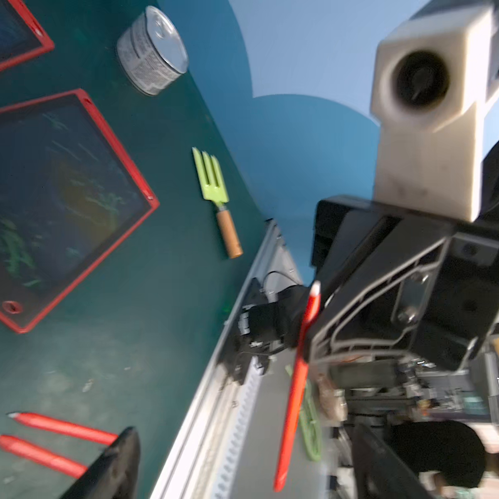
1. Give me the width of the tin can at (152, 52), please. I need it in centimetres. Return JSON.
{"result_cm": 9.0}
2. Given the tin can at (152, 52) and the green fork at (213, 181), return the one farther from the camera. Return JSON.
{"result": "green fork"}
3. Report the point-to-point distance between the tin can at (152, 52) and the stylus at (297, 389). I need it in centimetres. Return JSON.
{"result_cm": 40.2}
